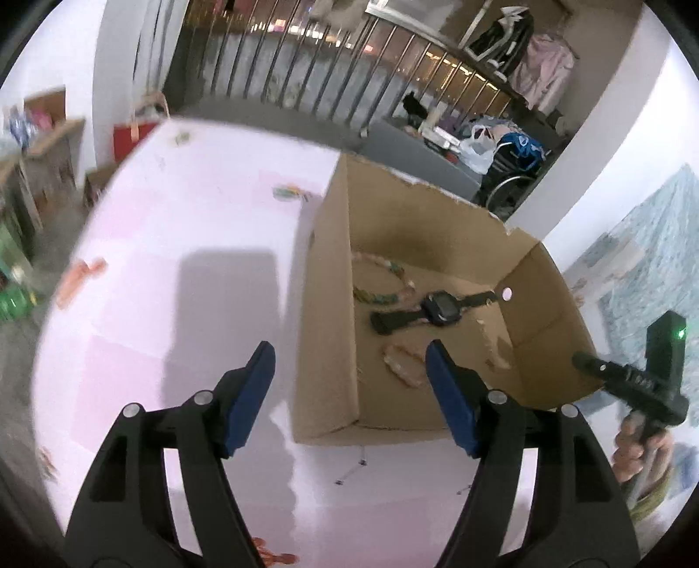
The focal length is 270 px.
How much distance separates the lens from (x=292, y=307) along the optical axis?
23.5 cm

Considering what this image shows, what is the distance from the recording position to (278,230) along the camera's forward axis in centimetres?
28.7

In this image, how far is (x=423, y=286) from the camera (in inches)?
12.42

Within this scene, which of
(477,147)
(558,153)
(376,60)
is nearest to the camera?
(477,147)

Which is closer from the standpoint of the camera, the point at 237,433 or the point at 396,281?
the point at 237,433

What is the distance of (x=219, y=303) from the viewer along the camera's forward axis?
8.26 inches

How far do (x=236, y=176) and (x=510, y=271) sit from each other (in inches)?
16.13

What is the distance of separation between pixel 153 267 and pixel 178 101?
185.7cm

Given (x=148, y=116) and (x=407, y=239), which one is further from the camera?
(x=148, y=116)

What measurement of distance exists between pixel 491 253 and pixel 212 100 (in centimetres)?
220.7

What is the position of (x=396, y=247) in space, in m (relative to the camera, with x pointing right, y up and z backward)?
(0.052, 0.037, -0.308)

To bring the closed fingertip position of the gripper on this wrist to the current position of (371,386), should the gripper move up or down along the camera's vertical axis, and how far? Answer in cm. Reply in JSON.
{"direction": "down", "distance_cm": 5.6}

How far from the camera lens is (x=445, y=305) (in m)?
0.29

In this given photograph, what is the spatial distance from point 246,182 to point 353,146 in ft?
5.37

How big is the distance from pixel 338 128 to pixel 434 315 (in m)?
2.01

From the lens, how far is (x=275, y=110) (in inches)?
67.17

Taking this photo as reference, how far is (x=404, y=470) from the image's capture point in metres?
0.18

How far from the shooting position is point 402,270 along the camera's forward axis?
313 millimetres

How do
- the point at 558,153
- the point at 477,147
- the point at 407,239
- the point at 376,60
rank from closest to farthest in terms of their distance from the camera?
the point at 407,239 < the point at 477,147 < the point at 558,153 < the point at 376,60

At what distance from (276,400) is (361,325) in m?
0.10

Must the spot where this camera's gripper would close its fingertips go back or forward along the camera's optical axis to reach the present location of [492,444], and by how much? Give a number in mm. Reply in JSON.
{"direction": "back", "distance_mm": 77}

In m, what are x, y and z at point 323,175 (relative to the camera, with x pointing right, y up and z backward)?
(-0.044, 0.160, -0.392)

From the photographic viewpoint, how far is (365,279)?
11.14 inches

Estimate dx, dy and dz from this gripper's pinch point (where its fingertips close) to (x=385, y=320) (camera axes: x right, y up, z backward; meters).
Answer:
(0.033, -0.006, -0.125)

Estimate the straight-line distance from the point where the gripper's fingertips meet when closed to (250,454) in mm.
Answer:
113

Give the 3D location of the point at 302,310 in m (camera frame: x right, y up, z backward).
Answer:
(-0.044, -0.028, -0.235)

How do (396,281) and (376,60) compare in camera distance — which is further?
(376,60)
